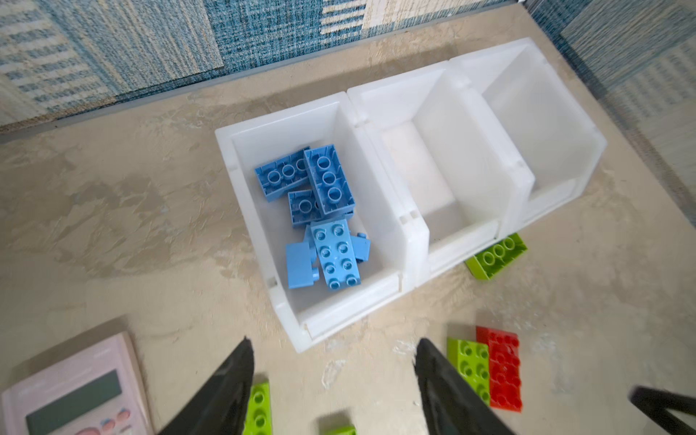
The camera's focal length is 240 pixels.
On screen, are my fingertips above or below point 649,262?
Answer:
below
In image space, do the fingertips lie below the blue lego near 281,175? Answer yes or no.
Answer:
yes
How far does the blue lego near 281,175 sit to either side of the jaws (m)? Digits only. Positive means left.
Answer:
0.052
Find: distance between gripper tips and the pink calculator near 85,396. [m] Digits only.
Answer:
0.230
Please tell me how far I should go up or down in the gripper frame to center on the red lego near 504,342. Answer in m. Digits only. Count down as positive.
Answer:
0.130
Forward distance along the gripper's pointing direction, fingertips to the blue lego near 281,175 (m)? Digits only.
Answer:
0.183
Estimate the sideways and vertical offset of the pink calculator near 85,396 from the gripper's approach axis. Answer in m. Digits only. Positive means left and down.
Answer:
[0.191, 0.118]
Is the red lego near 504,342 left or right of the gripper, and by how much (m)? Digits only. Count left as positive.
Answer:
-0.171
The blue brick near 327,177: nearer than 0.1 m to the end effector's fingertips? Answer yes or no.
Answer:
no
